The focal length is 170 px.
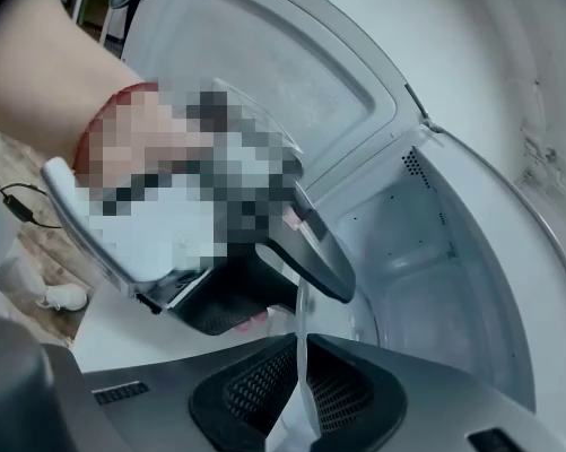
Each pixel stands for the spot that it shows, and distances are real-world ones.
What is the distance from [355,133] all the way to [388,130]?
0.112 ft

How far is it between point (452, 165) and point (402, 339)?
1.065ft

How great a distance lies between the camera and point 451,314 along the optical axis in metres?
0.192

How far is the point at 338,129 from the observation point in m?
0.169

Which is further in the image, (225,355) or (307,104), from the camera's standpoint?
(307,104)

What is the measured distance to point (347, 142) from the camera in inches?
6.79

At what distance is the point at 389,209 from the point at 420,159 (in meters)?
0.101

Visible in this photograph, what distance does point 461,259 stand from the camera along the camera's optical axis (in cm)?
20.0

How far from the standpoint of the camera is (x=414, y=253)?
27.1 centimetres

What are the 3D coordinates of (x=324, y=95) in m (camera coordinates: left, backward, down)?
(-0.038, -0.150, -0.132)

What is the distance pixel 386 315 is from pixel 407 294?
64mm

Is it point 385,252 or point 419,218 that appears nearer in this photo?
point 419,218

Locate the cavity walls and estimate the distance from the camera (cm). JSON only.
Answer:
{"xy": [426, 254], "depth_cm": 25.7}

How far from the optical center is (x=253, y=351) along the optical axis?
0.074m

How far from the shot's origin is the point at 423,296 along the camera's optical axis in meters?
0.256

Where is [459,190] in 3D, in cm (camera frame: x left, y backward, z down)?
(-11.5, -8.0, -2.8)

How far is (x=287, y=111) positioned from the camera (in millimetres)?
174

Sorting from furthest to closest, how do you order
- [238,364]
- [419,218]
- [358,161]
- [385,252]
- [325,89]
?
[385,252] → [419,218] → [358,161] → [325,89] → [238,364]
